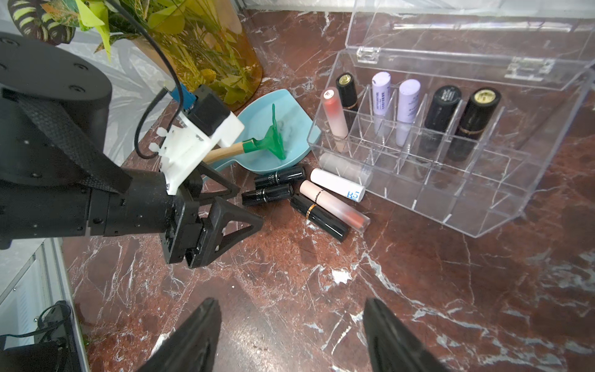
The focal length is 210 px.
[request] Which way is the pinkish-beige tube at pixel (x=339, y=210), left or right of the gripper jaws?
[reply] Right
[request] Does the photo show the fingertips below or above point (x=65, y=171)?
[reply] Below
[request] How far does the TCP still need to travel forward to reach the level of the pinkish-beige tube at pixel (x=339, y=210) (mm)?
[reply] 144 mm
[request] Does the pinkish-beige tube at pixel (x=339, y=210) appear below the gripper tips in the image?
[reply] No
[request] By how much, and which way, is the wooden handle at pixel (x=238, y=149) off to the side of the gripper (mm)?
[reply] Left by 81 mm
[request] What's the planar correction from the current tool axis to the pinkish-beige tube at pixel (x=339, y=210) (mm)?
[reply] Right by 55 mm, then down by 42 mm
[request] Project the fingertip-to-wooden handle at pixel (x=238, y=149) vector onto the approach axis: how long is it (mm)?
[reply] 246 mm
